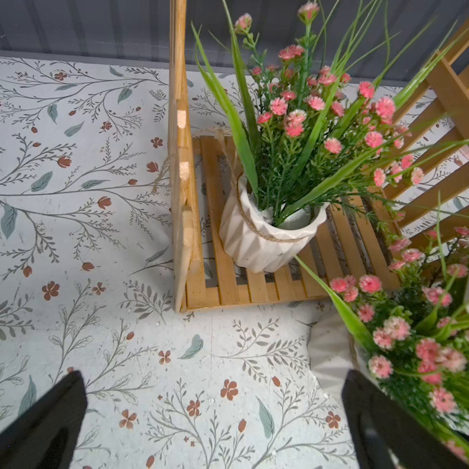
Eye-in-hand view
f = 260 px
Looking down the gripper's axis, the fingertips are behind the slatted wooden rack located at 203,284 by 15.4 centimetres.
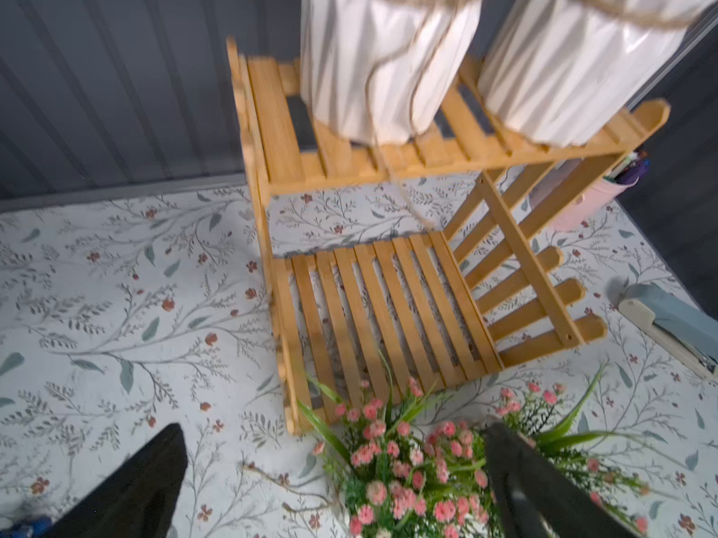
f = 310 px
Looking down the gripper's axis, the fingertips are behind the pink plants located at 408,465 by 8.0 centimetres.
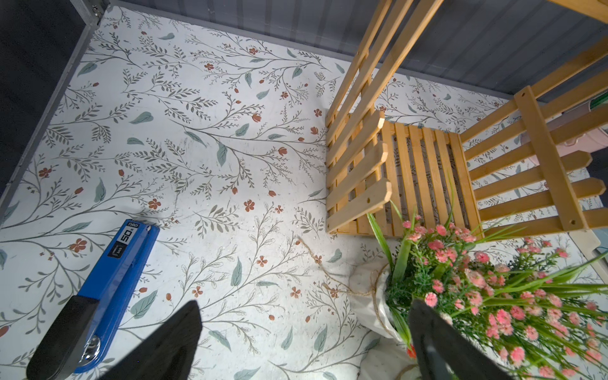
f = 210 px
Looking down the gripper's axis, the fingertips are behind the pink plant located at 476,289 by 6.6 centimetres.
